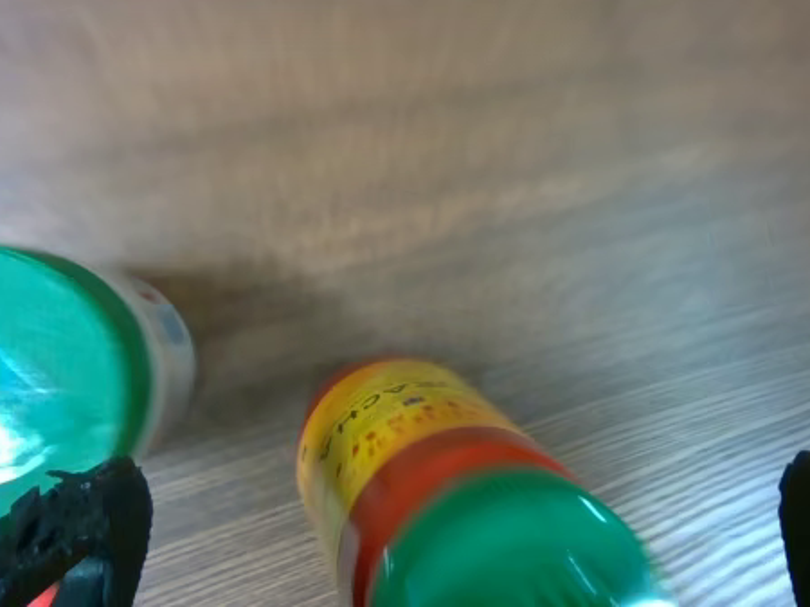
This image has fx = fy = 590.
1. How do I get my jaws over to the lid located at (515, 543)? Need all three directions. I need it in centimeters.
right: 1 centimeter / down: 1 centimeter / back: 0 centimeters
